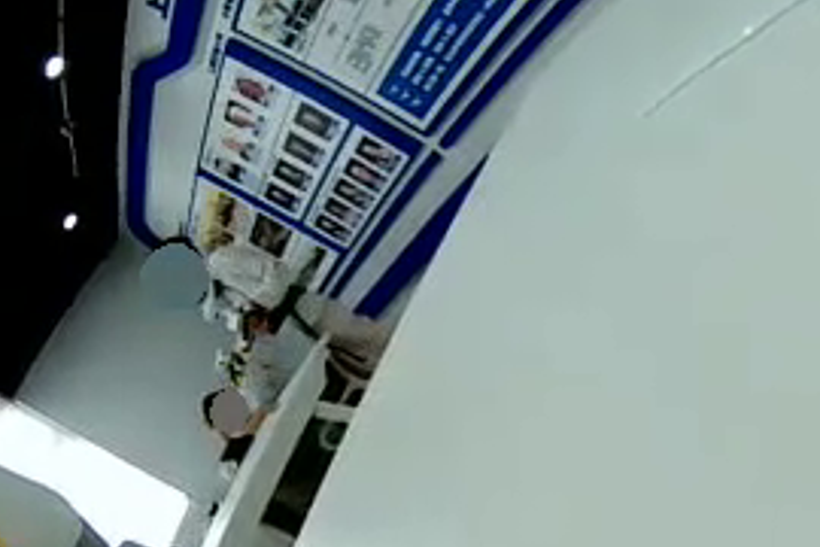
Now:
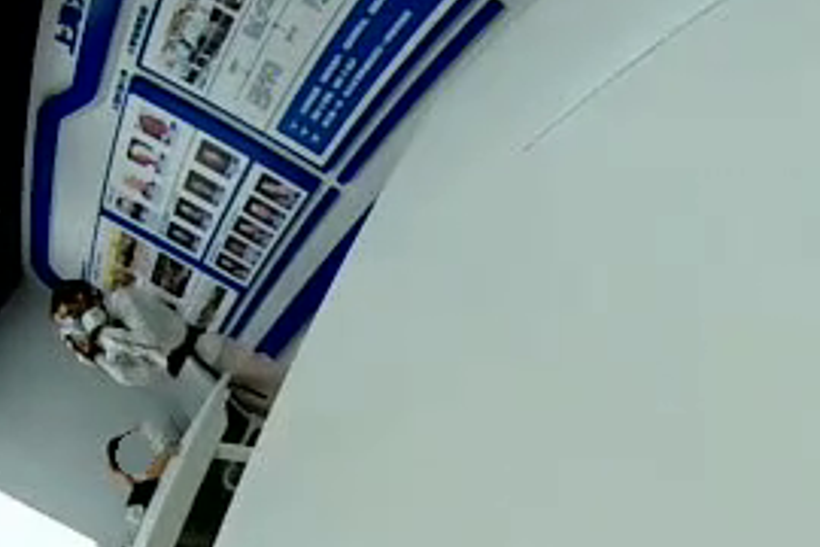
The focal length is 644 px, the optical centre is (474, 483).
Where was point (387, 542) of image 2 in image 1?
[506, 508]
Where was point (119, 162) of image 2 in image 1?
[217, 124]
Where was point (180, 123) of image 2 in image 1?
[278, 85]
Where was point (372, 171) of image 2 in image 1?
[474, 137]
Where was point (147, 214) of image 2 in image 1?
[245, 175]
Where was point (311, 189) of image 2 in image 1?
[412, 153]
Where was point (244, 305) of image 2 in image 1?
[344, 266]
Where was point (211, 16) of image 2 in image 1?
out of view
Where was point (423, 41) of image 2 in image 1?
[524, 7]
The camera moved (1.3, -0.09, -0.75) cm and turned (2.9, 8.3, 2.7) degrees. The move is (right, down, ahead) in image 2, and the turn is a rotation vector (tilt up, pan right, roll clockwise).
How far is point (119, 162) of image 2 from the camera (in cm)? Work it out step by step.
Match in image 1: (217, 124)
Lens distortion: too large to triangulate
Depth ~ 257.4 cm
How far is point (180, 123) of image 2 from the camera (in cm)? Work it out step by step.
Match in image 1: (278, 85)
Lens distortion: too large to triangulate
Depth ~ 233.3 cm
